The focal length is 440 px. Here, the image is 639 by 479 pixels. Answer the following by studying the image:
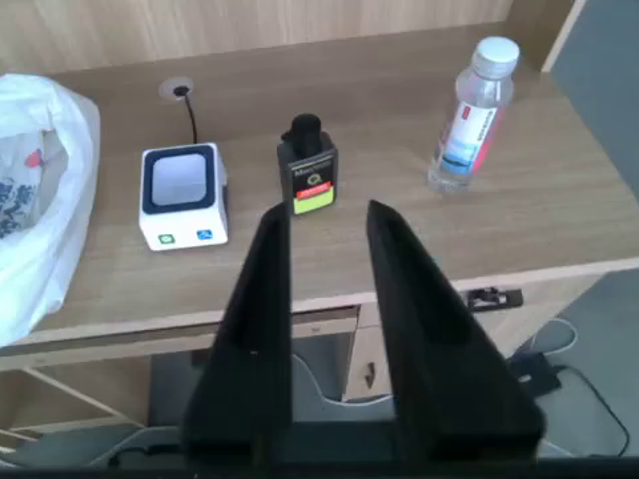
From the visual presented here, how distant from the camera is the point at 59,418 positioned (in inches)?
38.65

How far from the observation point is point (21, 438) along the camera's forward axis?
3.437ft

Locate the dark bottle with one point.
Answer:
(306,170)

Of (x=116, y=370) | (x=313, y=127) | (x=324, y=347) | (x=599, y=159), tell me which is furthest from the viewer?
(x=324, y=347)

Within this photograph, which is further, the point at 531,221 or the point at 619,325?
the point at 619,325

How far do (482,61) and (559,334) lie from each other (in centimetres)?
119.2

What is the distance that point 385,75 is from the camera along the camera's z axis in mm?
707

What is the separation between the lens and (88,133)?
1.737ft

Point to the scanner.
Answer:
(183,197)

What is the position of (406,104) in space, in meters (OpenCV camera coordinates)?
(0.133, -0.206, 0.671)

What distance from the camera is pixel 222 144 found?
626 millimetres

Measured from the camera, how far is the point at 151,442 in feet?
3.512

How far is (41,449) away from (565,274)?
1.225 m

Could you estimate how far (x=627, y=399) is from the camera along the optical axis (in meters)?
1.269

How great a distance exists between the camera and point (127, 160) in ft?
2.004

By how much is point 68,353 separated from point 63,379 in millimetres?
233

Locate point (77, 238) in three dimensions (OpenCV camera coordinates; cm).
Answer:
(-28.7, -0.1, 49.9)

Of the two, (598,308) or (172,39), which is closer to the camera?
(172,39)

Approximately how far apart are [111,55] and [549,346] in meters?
1.369
